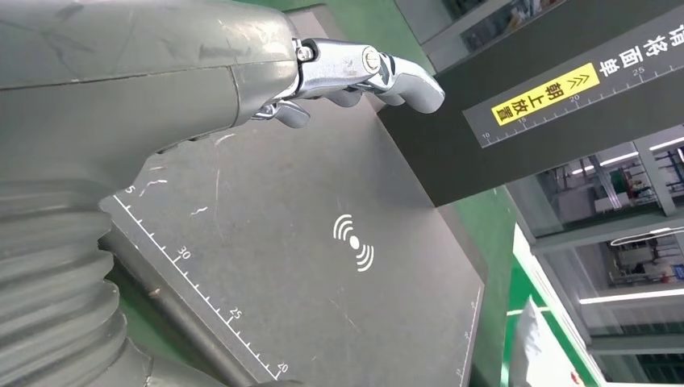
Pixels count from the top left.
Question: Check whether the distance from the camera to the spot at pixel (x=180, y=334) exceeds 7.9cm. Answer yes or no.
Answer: yes

